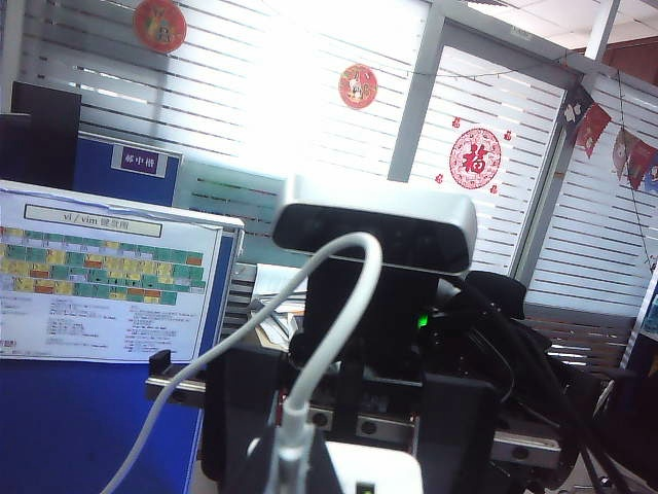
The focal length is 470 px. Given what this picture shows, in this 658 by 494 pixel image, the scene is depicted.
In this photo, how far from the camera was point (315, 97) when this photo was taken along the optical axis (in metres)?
2.036

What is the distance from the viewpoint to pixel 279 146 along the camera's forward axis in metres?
2.015

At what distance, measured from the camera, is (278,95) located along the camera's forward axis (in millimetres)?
1983

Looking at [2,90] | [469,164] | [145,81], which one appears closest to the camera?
[2,90]

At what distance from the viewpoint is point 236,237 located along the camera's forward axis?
64.7 centimetres

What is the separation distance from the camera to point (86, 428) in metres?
0.622

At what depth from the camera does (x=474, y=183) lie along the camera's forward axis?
7.736 ft

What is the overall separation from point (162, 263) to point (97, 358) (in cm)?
14.9

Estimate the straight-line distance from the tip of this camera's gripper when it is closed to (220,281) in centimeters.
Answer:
57.8

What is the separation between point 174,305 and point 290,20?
1669 millimetres

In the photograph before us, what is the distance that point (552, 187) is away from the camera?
2.447 m

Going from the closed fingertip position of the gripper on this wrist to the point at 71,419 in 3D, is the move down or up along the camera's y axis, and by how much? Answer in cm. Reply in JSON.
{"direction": "down", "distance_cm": 18.6}

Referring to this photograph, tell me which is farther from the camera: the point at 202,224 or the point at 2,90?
the point at 2,90

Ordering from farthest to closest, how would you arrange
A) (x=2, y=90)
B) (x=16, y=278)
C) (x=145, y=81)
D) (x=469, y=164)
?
(x=469, y=164) > (x=145, y=81) > (x=2, y=90) > (x=16, y=278)

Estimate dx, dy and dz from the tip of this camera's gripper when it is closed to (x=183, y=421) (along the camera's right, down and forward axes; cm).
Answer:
(-21.1, 20.9, 57.4)

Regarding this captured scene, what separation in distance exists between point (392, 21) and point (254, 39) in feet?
2.073

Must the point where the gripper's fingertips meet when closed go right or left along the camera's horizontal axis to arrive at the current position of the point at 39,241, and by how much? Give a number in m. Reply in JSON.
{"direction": "left", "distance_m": 0.346}

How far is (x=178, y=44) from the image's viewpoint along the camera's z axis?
1.815 meters

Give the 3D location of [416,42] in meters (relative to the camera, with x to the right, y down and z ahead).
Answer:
(0.363, -0.943, 2.153)

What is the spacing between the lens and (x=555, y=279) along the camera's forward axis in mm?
2516

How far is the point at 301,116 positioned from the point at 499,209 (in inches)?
44.56

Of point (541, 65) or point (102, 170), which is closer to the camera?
point (102, 170)

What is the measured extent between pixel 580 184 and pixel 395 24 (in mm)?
1276

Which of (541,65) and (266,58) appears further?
(541,65)

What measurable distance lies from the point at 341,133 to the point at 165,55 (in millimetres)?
777

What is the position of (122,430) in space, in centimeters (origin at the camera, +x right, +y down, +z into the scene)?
(-29.1, 24.7, 63.6)

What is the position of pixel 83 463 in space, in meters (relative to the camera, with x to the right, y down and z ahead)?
(-0.340, 0.288, 0.626)
